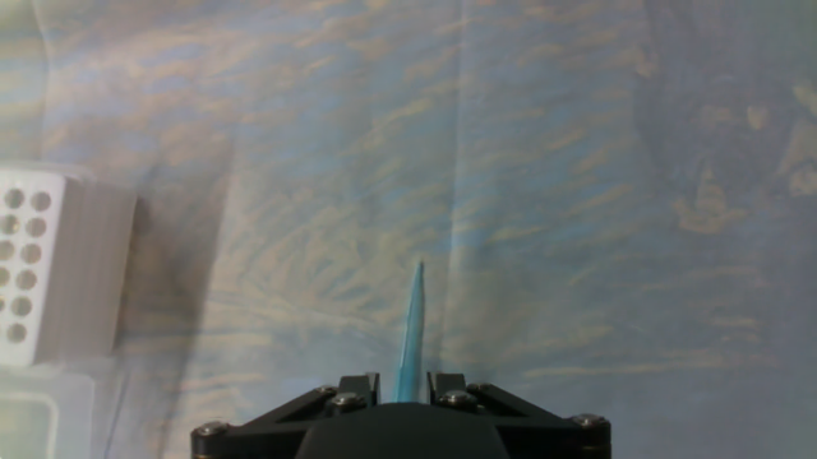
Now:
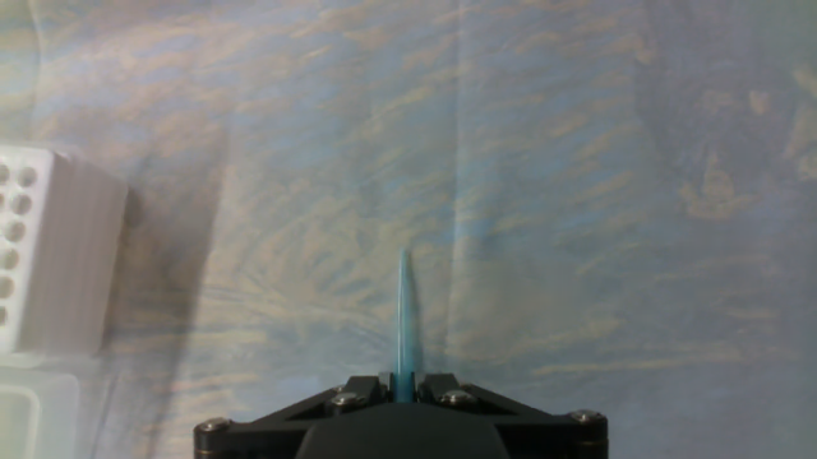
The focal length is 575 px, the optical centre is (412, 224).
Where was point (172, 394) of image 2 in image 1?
[181, 393]
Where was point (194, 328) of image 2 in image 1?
[201, 331]
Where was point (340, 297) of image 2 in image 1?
[340, 305]
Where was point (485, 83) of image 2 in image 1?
[485, 95]
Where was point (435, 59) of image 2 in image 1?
[437, 70]
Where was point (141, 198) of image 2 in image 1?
[149, 207]
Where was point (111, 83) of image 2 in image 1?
[119, 91]
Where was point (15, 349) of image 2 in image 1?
[33, 363]
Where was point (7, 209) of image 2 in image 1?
[22, 233]
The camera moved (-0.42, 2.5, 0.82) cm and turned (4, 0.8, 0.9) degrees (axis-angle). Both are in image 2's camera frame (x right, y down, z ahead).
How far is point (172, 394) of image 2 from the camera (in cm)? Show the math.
Same point in image 1: (181, 393)
Lens distortion: small
Corrected for the turn = (181, 393) rotated by (-4, -0.8, -0.9) degrees = (169, 443)
Parallax in y = 443 - 394 = 49 px
Pixels from centre = 443 - 224 = 219 px
Depth = (focal length * move down - pixels from centre * move ahead) / parallax = (575 * 2.5 - 219 * 0.82) / 49 = (1437.5 - 179.58) / 49 = 1257.92 / 49 = 25.7 cm
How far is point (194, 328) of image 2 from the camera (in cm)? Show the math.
Same point in image 1: (201, 331)
Lens distortion: small
Corrected for the turn = (201, 331) rotated by (-4, -0.8, -0.9) degrees = (190, 377)
Parallax in y = 377 - 328 = 49 px
Pixels from centre = 377 - 224 = 153 px
Depth = (focal length * move down - pixels from centre * move ahead) / parallax = (575 * 2.5 - 153 * 0.82) / 49 = (1437.5 - 125.46) / 49 = 1312.04 / 49 = 26.8 cm
